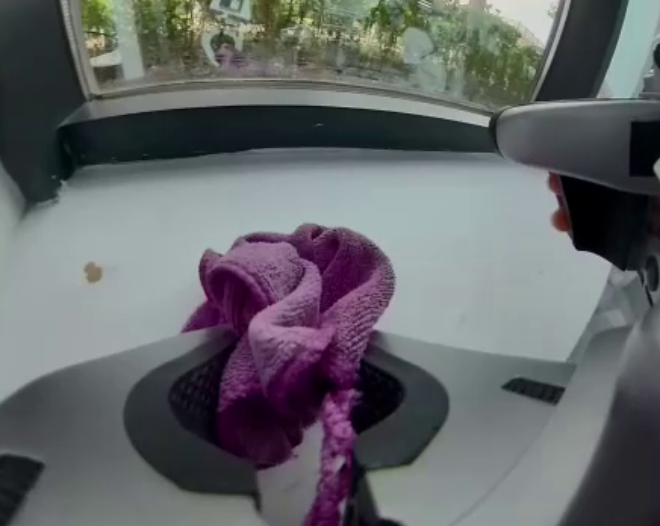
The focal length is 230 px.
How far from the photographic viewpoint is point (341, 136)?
0.762 feet

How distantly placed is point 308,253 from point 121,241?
137 millimetres

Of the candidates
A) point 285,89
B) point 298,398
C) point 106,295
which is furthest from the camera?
point 285,89

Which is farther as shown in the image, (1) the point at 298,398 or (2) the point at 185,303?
(2) the point at 185,303

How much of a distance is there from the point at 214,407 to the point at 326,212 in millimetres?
153

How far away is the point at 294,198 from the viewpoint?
187 millimetres

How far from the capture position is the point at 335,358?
0.079 m

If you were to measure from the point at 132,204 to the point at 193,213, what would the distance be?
0.056m

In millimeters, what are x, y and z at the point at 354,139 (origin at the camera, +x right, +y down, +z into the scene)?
(34, -141, 243)

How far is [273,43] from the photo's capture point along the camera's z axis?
184mm

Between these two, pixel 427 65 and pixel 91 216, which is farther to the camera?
pixel 427 65

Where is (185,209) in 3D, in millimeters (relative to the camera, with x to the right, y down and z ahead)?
(-112, -39, 151)

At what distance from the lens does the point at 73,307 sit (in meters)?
0.090

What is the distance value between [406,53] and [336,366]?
0.393 metres

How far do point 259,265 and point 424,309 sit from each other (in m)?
0.128

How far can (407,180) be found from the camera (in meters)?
0.244

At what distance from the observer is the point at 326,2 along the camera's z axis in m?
0.163

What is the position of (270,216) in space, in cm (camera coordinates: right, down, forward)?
(-4.6, -3.5, 17.0)

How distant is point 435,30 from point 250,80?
11.59 inches

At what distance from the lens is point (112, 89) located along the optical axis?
0.438 ft

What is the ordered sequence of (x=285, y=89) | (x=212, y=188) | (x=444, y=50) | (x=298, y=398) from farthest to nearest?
(x=444, y=50) → (x=285, y=89) → (x=212, y=188) → (x=298, y=398)

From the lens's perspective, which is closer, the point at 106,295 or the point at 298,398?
the point at 298,398

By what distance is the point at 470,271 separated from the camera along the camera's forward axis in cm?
19.5
